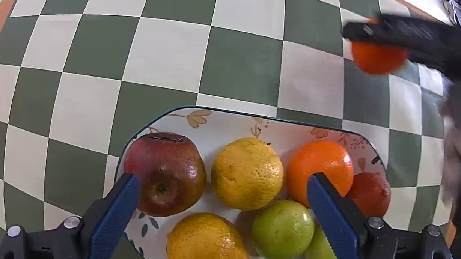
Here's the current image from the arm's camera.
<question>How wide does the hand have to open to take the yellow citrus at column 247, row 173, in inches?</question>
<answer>2.1 inches.</answer>
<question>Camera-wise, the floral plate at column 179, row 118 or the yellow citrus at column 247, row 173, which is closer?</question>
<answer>The yellow citrus.</answer>
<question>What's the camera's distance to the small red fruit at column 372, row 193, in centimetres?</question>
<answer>15.9 centimetres.</answer>
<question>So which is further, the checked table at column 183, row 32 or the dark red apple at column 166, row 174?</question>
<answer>The checked table.</answer>
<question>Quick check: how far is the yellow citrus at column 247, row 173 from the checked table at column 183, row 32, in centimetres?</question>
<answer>15.5 centimetres.</answer>
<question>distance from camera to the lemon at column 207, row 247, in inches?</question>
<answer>5.4 inches.</answer>
